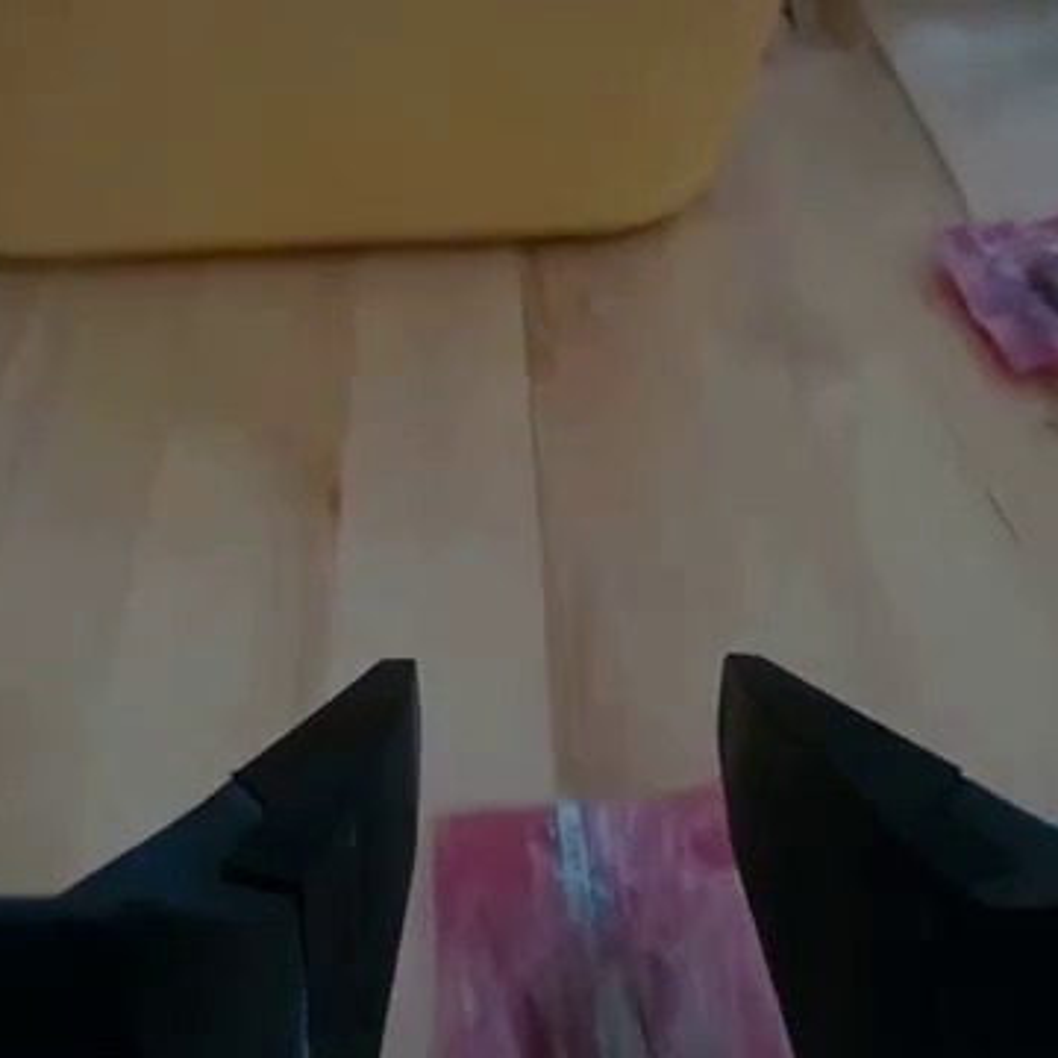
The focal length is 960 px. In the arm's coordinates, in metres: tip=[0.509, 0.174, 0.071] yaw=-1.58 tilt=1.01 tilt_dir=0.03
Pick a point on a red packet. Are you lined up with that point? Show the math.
Red packet: at (598, 930)
Where the gripper would land if lowered straight down: (541, 894)
Offset right in the image: about 0.010 m
Offset up in the image: about -0.006 m
Image right, in the arm's axes = (cos(yaw), sin(yaw)) = (cos(-1.58), sin(-1.58)) = (-0.009, -1.000)
Image up, in the arm's axes = (-sin(yaw), cos(yaw)) = (1.000, -0.009)
Move = offset right * image right + offset up * image up = 0.010 * (-0.009, -1.000) + (-0.006) * (1.000, -0.009) = (-0.006, -0.010) m
New position = tip + move = (0.509, 0.174) + (-0.006, -0.010) = (0.503, 0.164) m
Length of the move = sqrt((-0.006)^2 + (-0.010)^2) = 0.012 m
Lined up (within 0.02 m)? 0.012 < 0.02, so yes
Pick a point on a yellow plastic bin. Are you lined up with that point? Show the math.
Yellow plastic bin: at (101, 127)
Where the gripper would land if lowered straight down: (541, 894)
Offset right in the image: about -0.100 m
Offset up in the image: about 0.172 m
Image right, in the arm's axes = (cos(yaw), sin(yaw)) = (cos(-1.58), sin(-1.58)) = (-0.009, -1.000)
Image up, in the arm's axes = (-sin(yaw), cos(yaw)) = (1.000, -0.009)
Move = offset right * image right + offset up * image up = -0.100 * (-0.009, -1.000) + 0.172 * (1.000, -0.009) = (0.173, 0.098) m
New position = tip + move = (0.509, 0.174) + (0.173, 0.098) = (0.682, 0.272) m
Length of the move = sqrt(0.173^2 + 0.098^2) = 0.199 m
Lined up (within 0.02 m)? 0.199 >= 0.02, so no
